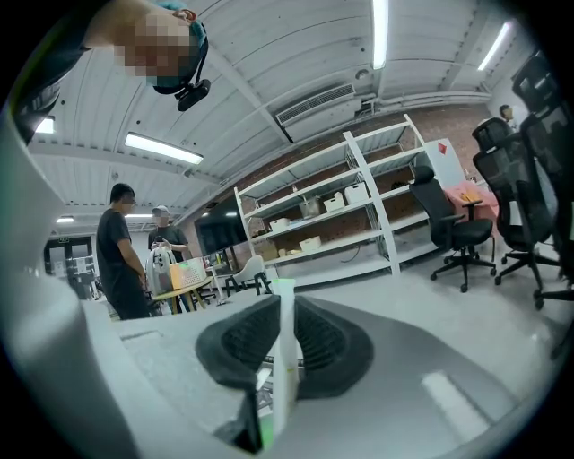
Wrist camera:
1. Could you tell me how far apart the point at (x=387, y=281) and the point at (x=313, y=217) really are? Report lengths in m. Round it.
approx 1.3 meters
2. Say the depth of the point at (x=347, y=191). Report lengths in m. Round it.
Roughly 1.6 meters from the viewpoint.
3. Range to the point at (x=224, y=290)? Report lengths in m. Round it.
Around 3.1 meters.
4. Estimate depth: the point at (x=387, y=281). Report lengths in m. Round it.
Its depth is about 1.3 meters.
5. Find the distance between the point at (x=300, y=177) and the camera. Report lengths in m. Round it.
Somewhere near 2.4 meters.
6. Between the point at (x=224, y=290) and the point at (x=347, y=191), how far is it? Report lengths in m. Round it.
It's about 3.4 meters.
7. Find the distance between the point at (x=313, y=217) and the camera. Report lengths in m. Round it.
Approximately 1.8 meters.
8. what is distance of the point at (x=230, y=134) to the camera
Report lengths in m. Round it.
I'd estimate 2.0 meters.
